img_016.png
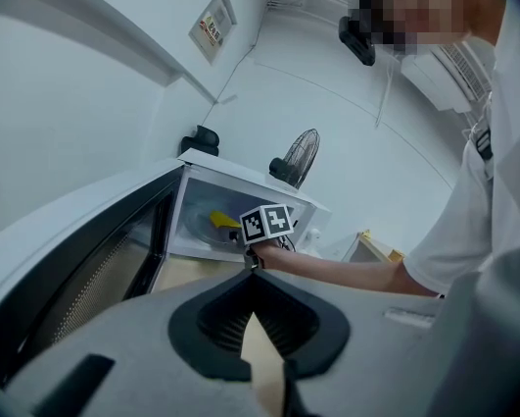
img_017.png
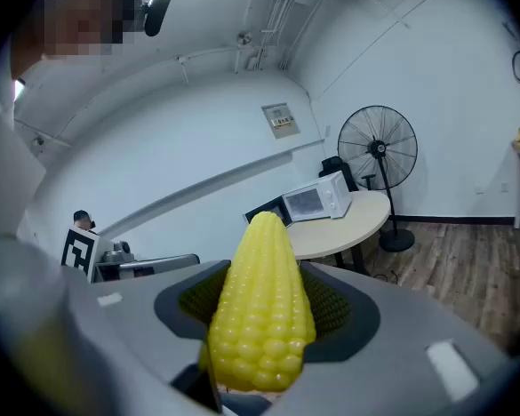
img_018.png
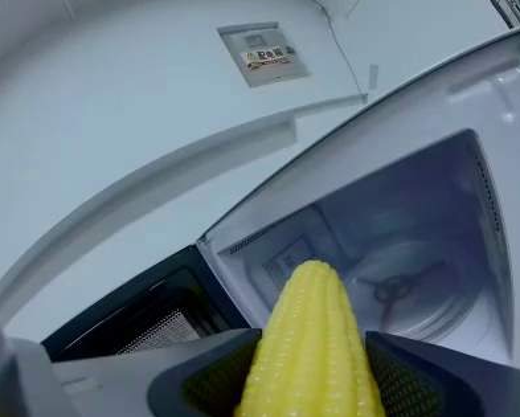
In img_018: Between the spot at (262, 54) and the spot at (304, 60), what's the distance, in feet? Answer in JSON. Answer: {"value_ft": 0.9}
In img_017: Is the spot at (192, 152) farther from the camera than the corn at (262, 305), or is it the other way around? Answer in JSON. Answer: {"value": "spot at (192, 152)"}
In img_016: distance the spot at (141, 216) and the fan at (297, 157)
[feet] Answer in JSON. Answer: {"value_ft": 3.9}
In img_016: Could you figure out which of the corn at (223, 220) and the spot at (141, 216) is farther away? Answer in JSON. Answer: {"value": "corn at (223, 220)"}
